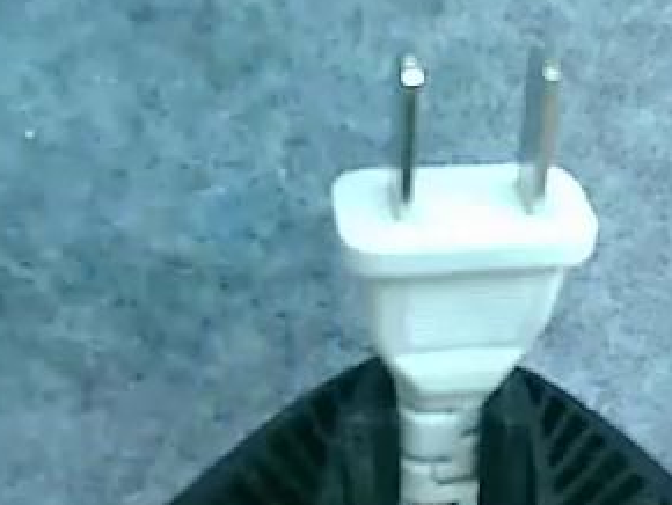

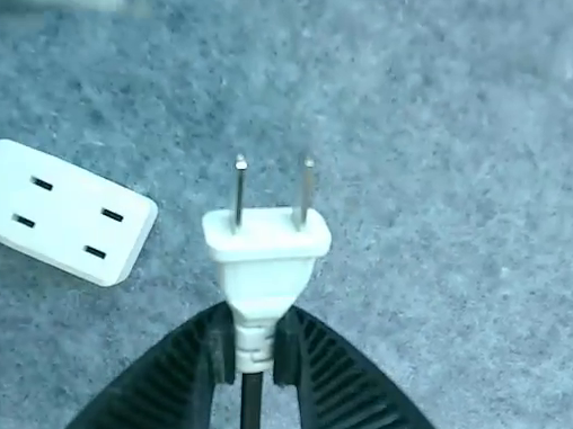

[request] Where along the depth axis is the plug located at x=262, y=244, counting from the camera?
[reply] I'd estimate 104 millimetres.
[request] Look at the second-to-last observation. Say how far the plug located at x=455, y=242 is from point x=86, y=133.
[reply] The distance is about 61 millimetres.
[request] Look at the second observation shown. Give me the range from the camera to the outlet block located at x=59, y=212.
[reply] Close to 149 millimetres.
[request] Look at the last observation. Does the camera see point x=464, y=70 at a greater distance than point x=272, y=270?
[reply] Yes
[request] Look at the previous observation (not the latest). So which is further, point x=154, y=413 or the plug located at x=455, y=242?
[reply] Point x=154, y=413 is the more distant one.
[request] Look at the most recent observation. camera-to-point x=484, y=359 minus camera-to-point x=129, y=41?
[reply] Roughly 26 millimetres farther from the camera.
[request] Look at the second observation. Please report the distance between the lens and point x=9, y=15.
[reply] 156 millimetres.
